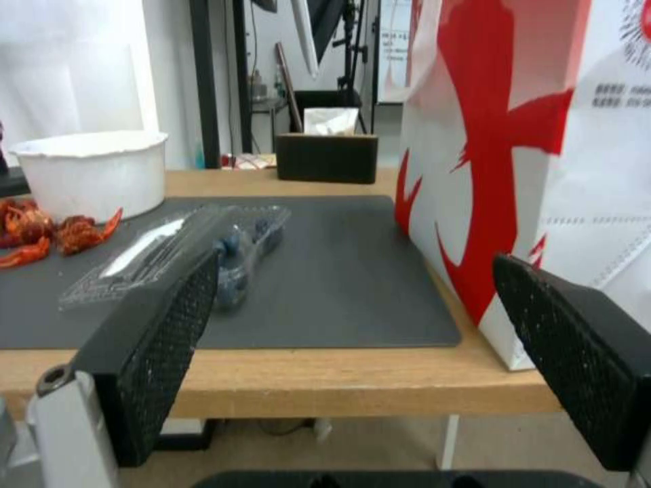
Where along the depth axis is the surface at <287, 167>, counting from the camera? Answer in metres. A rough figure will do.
0.75m.

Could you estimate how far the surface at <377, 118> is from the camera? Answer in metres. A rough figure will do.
2.67m.

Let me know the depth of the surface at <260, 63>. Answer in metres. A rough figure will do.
2.59m.

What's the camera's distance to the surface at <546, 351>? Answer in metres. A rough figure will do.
0.09m.

